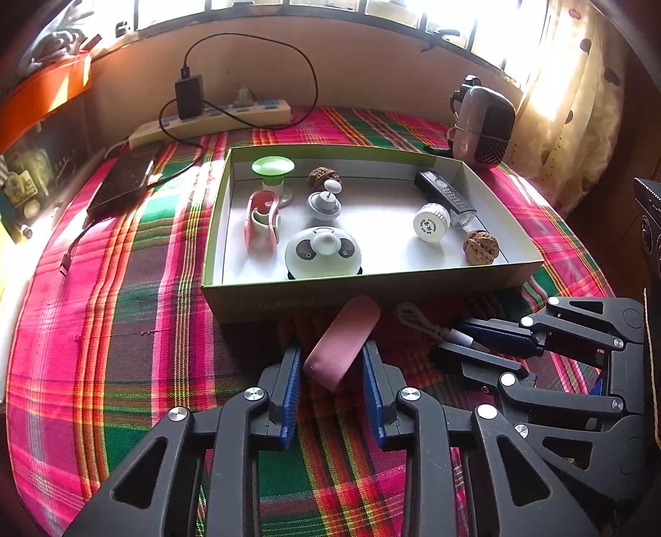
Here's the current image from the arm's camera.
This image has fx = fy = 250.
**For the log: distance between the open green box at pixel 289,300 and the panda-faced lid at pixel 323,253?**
4 cm

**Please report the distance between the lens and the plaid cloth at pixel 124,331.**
12 cm

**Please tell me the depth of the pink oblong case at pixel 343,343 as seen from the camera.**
11 cm

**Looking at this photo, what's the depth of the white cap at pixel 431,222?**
18 cm

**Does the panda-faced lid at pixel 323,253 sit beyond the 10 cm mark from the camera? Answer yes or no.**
yes

